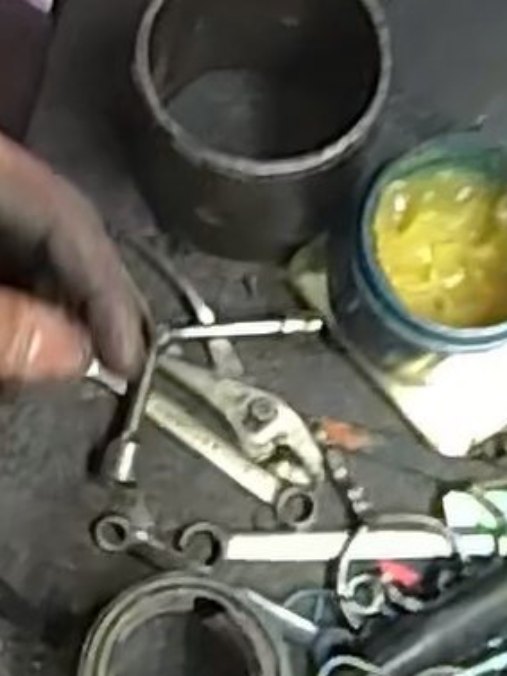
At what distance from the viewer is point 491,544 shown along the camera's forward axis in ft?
1.90

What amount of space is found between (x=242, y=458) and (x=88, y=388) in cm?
8.0

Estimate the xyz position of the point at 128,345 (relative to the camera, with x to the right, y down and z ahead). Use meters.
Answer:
(-0.035, 0.002, 0.341)

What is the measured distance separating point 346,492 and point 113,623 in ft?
0.47

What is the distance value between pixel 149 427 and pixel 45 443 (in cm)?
4.9

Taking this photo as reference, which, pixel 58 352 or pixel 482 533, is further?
pixel 482 533

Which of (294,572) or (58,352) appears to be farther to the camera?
(294,572)

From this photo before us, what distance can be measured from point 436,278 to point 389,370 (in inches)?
2.05

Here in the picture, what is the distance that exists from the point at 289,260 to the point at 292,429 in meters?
0.08

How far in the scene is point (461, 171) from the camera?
1.826 ft

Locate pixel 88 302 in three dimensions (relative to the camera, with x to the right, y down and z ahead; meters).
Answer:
(-0.046, -0.010, 0.339)

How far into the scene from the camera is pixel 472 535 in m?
0.58

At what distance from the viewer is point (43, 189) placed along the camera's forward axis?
33.9cm

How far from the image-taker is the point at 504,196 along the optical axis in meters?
0.55

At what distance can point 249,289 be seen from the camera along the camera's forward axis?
59.9 cm

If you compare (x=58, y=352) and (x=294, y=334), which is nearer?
(x=58, y=352)

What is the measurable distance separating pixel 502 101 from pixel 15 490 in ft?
1.03

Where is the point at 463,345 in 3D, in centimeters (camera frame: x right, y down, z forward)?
(8.5, 0.3, 51.2)

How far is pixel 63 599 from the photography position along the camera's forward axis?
550 millimetres

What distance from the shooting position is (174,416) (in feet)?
1.90

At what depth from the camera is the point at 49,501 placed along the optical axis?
564mm
